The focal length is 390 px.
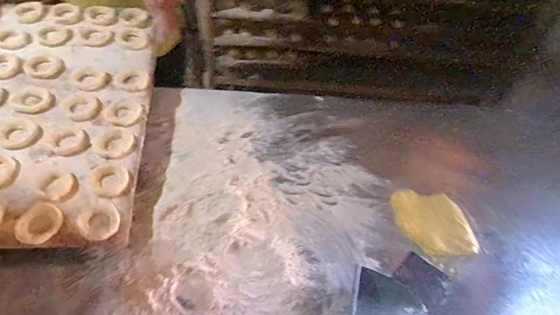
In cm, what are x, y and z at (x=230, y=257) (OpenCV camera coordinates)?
(-8.0, 16.1, 63.0)

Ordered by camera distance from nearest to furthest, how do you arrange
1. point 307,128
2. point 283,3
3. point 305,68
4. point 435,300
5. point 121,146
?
point 435,300
point 121,146
point 307,128
point 283,3
point 305,68

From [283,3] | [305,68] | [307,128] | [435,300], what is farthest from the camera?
[305,68]

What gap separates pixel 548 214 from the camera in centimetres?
76.4

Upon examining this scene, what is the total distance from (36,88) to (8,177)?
0.206 meters

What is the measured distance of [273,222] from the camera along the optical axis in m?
0.677

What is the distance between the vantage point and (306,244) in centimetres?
65.9

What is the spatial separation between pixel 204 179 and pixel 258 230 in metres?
0.142

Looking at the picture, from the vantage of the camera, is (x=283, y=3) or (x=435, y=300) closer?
(x=435, y=300)

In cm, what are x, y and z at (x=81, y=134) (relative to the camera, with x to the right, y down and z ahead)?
(-35.5, -4.2, 70.1)

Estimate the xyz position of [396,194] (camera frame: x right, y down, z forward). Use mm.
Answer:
(220, 71, 746)

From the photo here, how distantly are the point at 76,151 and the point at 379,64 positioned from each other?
1.371m

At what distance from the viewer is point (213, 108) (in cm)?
81.6

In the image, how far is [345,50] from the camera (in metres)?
1.811

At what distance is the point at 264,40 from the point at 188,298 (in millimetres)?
1462

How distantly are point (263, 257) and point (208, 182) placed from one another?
17.4 cm

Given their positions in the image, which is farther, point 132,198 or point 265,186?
point 265,186

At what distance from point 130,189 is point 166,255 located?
129 millimetres

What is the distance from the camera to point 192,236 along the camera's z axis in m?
0.646

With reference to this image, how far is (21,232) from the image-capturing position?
590 mm

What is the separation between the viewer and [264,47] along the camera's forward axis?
1.857 meters

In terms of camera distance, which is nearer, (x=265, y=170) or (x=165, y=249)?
(x=165, y=249)

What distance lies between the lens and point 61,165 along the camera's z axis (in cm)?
66.0
